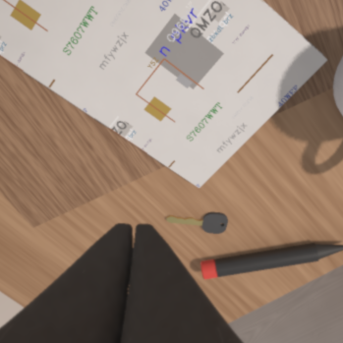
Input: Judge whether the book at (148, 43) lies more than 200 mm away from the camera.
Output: yes
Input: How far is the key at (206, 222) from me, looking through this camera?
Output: 417 mm
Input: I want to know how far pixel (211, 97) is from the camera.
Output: 340 mm
